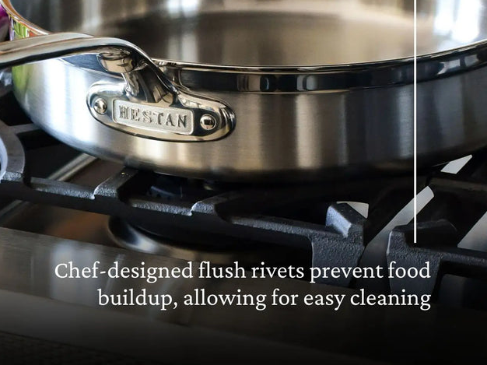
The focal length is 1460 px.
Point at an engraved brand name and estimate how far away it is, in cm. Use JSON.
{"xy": [153, 117], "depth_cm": 84.7}
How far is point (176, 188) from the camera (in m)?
0.914
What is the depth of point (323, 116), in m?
0.839
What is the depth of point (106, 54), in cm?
82.6
